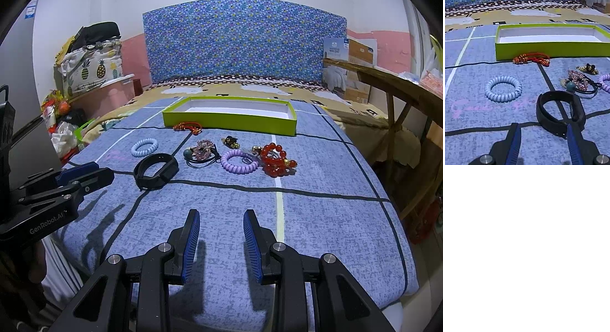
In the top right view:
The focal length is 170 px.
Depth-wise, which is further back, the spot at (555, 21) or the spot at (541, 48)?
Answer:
The spot at (555, 21).
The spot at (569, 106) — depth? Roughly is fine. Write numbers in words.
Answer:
Two hundred five millimetres.
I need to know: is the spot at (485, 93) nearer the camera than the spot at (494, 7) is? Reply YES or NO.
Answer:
YES.
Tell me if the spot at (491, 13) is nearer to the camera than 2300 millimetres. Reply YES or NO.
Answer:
YES.
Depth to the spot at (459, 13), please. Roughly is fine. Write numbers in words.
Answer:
One thousand one hundred forty-two millimetres.
